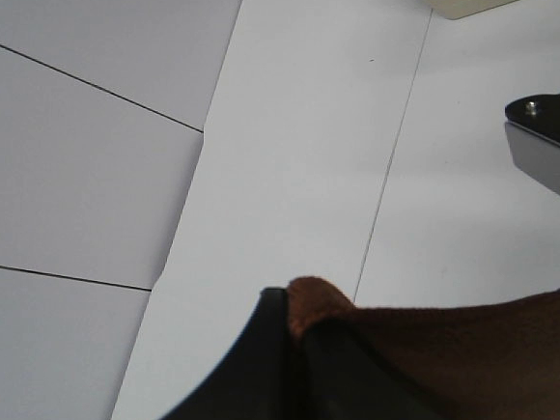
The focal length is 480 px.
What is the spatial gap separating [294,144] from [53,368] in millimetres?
698

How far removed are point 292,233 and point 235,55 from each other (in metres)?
0.533

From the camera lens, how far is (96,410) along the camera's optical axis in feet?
3.648

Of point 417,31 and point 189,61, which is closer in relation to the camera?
point 417,31

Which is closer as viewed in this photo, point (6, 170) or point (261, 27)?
point (6, 170)

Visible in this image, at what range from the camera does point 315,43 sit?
3.028 ft

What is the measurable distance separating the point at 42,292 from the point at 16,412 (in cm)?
25.4

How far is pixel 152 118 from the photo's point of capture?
1.078m

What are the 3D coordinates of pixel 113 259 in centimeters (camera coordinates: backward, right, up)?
(-108.1, -37.2, -11.0)

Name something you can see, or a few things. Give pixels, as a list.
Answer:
- towel (464, 372)

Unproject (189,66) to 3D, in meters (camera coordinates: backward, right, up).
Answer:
(-1.116, -0.211, 0.337)

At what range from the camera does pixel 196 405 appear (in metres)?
0.071

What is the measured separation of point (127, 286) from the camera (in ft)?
3.650

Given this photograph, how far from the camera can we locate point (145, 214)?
3.637 ft

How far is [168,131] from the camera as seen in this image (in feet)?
3.638

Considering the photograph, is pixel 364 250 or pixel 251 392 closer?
pixel 251 392

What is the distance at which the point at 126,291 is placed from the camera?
111.4 cm

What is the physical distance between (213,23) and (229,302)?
2.175 ft
